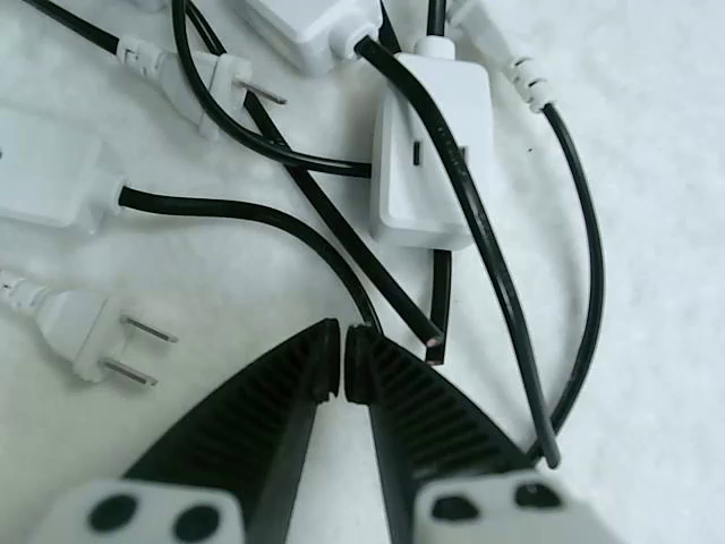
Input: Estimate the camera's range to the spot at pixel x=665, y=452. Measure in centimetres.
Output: 13.8 centimetres
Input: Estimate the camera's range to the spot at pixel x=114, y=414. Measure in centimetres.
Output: 14.0 centimetres
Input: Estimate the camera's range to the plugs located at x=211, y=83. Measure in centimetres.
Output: 14.3 centimetres
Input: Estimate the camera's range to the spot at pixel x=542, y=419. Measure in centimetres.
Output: 12.8 centimetres
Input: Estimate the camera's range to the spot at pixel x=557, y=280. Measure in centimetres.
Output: 14.7 centimetres
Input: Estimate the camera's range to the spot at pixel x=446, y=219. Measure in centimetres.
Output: 12.9 centimetres
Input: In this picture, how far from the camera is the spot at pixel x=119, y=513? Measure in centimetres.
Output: 6.8 centimetres
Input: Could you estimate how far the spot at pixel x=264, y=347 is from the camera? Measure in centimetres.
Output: 14.4 centimetres
